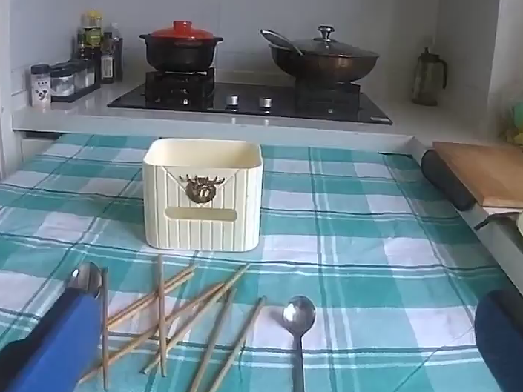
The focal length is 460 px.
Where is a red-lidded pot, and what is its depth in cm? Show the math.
Pixel: (179, 46)
Edges: (145, 46), (215, 46)
Apparent size = 215 - 145 = 70 px
Physical size ~ 20.7 cm
Depth = focal length * physical size / apparent size = 460 * 20.7 / 70 = 136.0 cm
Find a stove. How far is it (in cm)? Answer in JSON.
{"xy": [167, 90], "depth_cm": 128.6}
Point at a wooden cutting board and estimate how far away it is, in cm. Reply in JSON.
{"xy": [501, 176], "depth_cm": 77.3}
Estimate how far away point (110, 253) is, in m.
0.59
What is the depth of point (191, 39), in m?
1.24
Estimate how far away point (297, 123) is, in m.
1.12
